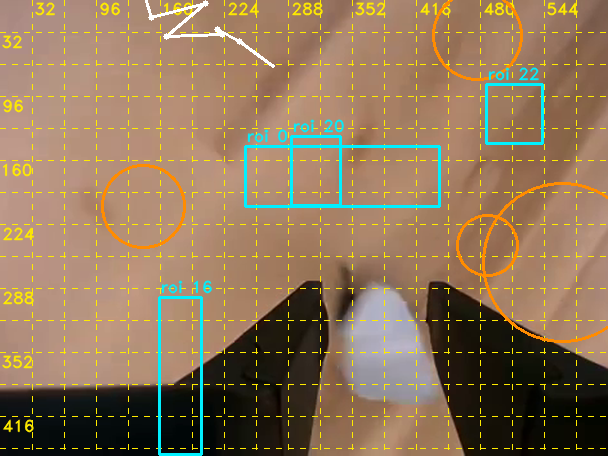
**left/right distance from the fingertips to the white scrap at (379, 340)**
right 1.0 cm

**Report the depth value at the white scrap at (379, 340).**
21.7 cm

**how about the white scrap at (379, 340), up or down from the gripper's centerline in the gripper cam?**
down

